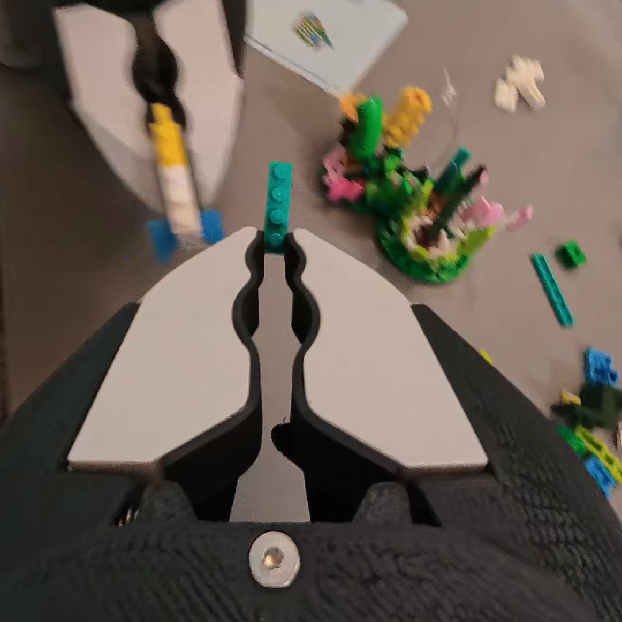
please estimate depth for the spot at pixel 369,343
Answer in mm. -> Approximately 88 mm
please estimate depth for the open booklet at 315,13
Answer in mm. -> Approximately 325 mm
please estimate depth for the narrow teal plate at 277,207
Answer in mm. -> Approximately 141 mm
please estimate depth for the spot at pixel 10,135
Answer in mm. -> Approximately 234 mm
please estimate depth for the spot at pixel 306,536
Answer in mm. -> Approximately 56 mm
